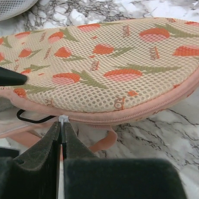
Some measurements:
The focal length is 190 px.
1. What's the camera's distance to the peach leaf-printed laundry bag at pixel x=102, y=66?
17.5 centimeters
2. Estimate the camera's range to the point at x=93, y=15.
29.9 centimeters
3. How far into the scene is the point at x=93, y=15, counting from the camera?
29.8 centimeters
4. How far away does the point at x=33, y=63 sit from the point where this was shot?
21.3 centimeters
